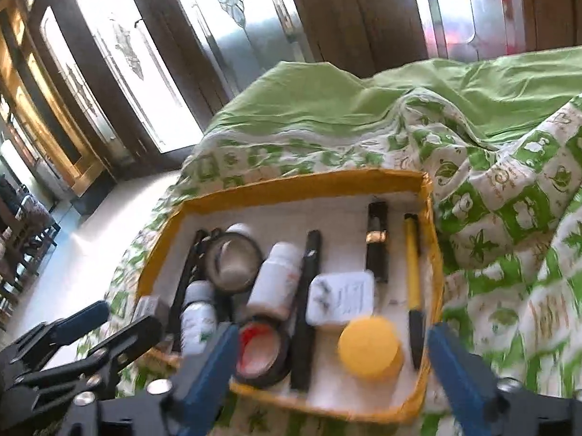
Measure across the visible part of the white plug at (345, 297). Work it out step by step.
Actual span ~ 5.0 cm
Edges: (308, 300), (374, 296)
Span in the image = sqrt((374 - 308)**2 + (300 - 296)**2) = 66 px
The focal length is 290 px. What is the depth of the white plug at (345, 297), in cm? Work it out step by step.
Distance from the camera = focal length * actual span / span in the image = 290 * 5.0 / 66 = 22.0 cm
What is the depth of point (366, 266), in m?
0.234
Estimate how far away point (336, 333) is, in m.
0.220
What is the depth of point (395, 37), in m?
0.787
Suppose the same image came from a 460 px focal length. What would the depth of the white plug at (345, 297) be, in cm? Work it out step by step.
Distance from the camera = focal length * actual span / span in the image = 460 * 5.0 / 66 = 34.8 cm
